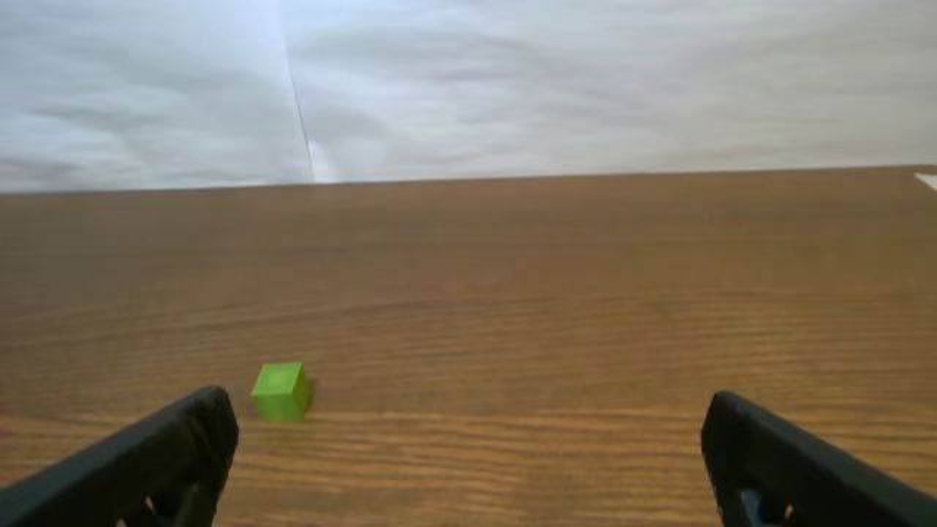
| the green cube left-right offset | 4.8 inches left |
